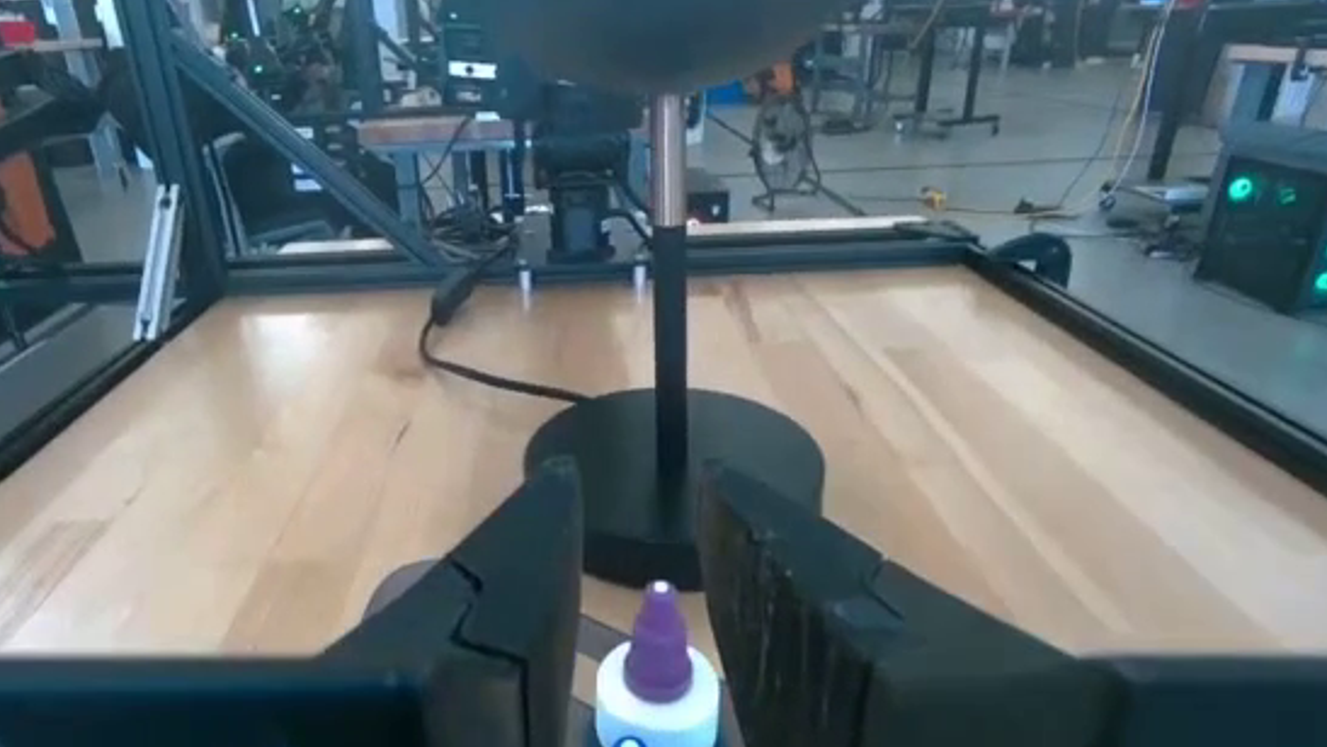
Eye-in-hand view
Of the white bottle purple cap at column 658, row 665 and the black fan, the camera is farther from the black fan.
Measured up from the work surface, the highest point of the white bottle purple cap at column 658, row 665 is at 12 cm.
